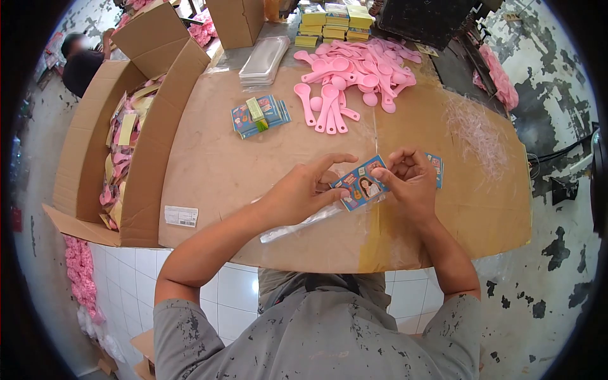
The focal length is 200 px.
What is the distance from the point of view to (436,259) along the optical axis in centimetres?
30.0

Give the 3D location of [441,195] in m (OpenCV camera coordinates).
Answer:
(0.298, 0.015, 0.365)

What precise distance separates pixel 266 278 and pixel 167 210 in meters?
0.33

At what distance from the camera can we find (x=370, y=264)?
33.3 cm

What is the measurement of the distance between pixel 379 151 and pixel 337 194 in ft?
0.49

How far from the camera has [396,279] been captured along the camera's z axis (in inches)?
43.73

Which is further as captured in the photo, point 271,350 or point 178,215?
point 178,215

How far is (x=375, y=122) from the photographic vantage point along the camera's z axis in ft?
1.27

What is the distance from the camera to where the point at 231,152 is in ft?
1.21

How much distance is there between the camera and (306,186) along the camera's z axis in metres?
0.26

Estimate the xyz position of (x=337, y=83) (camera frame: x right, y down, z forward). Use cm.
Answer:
(6.1, -22.5, 37.5)

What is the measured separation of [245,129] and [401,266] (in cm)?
41.7

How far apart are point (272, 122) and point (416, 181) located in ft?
0.95

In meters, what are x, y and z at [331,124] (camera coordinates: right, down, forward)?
(0.044, -0.130, 0.380)

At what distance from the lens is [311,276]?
0.43 metres

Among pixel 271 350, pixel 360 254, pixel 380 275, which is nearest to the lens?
pixel 271 350

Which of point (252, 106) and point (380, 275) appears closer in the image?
point (252, 106)

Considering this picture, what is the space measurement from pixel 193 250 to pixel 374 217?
320mm

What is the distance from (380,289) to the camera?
1.609 ft

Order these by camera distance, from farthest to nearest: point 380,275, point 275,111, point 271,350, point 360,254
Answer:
point 380,275, point 275,111, point 360,254, point 271,350

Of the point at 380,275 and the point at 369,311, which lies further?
the point at 380,275

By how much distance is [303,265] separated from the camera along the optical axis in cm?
33.3

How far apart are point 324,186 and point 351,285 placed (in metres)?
0.28
